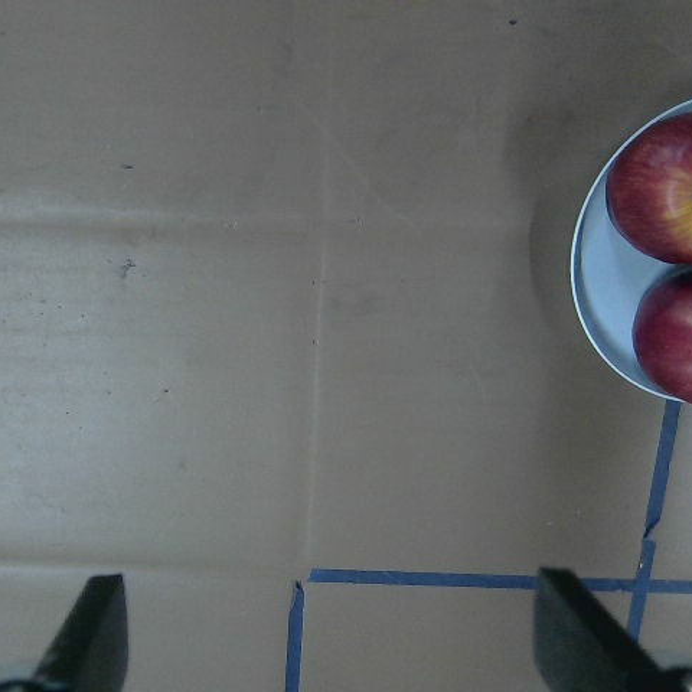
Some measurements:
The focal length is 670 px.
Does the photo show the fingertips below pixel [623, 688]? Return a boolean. false
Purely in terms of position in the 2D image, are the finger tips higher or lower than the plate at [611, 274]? lower
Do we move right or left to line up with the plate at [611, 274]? right
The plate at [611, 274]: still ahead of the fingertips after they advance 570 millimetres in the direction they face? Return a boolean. false
